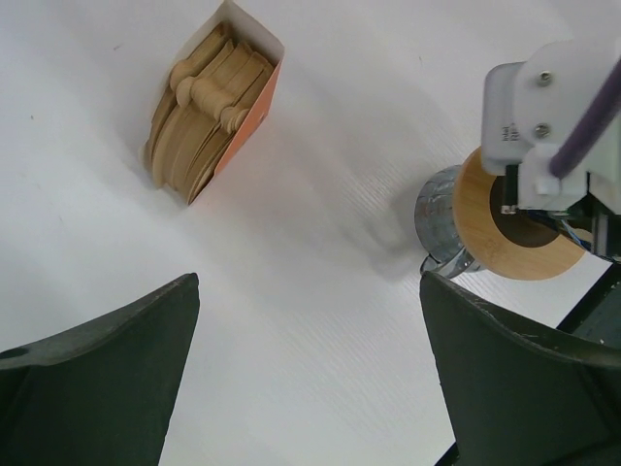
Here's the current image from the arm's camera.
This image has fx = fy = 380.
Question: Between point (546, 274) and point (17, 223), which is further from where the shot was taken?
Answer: Point (17, 223).

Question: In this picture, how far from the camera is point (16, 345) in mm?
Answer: Approx. 340 mm.

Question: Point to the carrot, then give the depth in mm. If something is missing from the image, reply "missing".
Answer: missing

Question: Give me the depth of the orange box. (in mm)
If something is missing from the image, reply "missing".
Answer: Approx. 272 mm.

